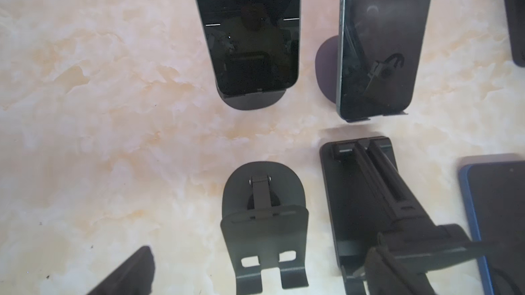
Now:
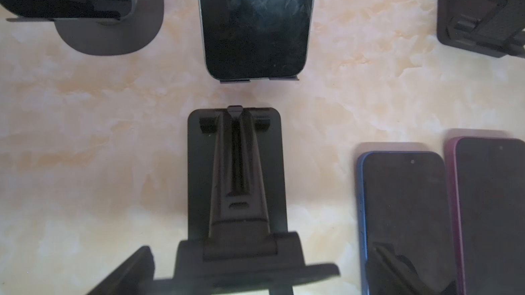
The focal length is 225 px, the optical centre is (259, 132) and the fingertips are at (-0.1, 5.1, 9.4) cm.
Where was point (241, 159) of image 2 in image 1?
[387, 176]
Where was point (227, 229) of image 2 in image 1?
[407, 223]
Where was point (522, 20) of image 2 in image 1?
out of view
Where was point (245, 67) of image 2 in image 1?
[366, 108]
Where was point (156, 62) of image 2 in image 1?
[289, 110]
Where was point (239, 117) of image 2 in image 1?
[369, 147]
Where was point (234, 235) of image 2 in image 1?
[415, 227]
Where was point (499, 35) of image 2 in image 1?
out of view
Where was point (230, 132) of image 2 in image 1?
[368, 158]
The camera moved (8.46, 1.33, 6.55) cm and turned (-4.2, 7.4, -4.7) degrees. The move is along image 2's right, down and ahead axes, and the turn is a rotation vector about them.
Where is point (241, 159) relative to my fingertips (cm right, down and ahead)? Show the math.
In image 1: (387, 176)
Lens distortion: small
Without the rotation = (387, 176) rotated by (4.2, -7.4, 4.7) degrees = (347, 165)
Shift in x = 347 - 241 = 106 px
Pixels from centre = 347 - 259 = 88 px
Depth = (focal length * move right - pixels from centre * move ahead) / shift = (225 * 8.46 - 88 * 6.55) / 106 = (1903.5 - 576.4) / 106 = 1327.1 / 106 = 12.5 cm
Right of the camera = (x - centre x) * depth / focal length = (241 - 259) * 12.5 / 225 = -1.0 cm
Down from the camera = (y - centre y) * depth / focal length = (159 - 132) * 12.5 / 225 = 1.5 cm
Offset = (right, down, depth) - fingertips = (-1.0, 1.5, 12.5) - (-0.1, 5.1, 9.4) = (-0.9, -3.6, 3.1) cm
Between the fingers? no
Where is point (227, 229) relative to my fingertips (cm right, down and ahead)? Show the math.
In image 1: (407, 223)
Lens distortion: small
Without the rotation = (407, 223) rotated by (4.2, -7.4, 4.7) degrees = (359, 208)
Shift in x = 359 - 227 = 132 px
Pixels from centre = 359 - 259 = 100 px
Depth = (focal length * move right - pixels from centre * move ahead) / shift = (225 * 8.46 - 100 * 6.55) / 132 = (1903.5 - 655) / 132 = 1248.5 / 132 = 9.5 cm
Right of the camera: about -1.3 cm
Down from the camera: about 3.8 cm
Offset = (right, down, depth) - fingertips = (-1.3, 3.8, 9.5) - (-0.1, 5.1, 9.4) = (-1.2, -1.3, 0.1) cm
Between the fingers? maybe
